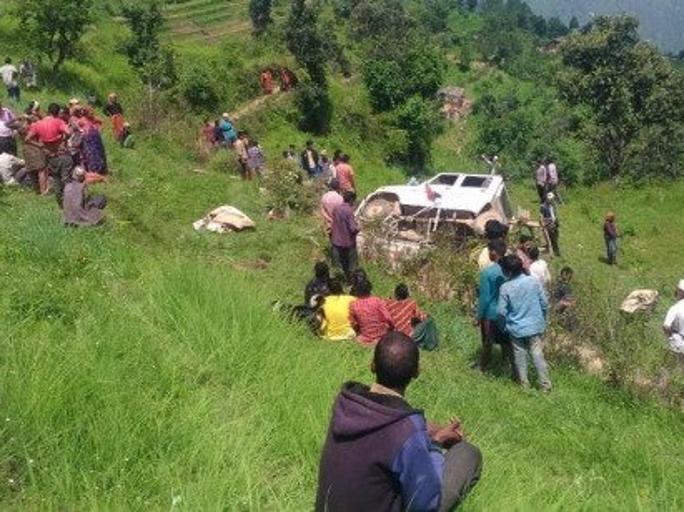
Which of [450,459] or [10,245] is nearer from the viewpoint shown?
[450,459]

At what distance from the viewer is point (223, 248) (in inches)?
446

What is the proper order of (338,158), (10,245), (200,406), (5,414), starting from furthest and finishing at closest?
(338,158), (10,245), (200,406), (5,414)

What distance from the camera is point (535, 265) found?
31.4 ft

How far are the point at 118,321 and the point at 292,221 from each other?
28.5 feet

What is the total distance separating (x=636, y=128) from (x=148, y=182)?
853 inches

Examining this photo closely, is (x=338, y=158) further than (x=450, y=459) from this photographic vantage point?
Yes

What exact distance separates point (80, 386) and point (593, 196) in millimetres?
23854

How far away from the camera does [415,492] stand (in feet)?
9.24

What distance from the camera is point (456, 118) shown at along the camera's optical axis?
58985mm

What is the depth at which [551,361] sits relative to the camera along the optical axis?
848cm

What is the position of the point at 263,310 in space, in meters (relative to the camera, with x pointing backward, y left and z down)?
(-5.78, 0.62, 0.42)

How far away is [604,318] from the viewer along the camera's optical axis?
898 centimetres

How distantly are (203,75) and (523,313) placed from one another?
67.8 ft

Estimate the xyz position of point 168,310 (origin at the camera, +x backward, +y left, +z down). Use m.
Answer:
(-5.46, 1.29, 0.40)

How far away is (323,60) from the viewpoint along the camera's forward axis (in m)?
32.0

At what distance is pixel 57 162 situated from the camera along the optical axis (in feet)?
35.2

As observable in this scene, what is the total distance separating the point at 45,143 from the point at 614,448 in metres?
9.11

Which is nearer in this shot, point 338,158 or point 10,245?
point 10,245

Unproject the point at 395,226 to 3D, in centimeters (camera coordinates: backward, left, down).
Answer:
(-1224, -87, -48)

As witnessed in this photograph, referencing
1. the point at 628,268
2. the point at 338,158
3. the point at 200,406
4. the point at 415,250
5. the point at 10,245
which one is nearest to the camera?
the point at 200,406

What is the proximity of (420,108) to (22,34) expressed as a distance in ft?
63.0

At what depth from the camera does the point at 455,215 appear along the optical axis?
41.5 feet
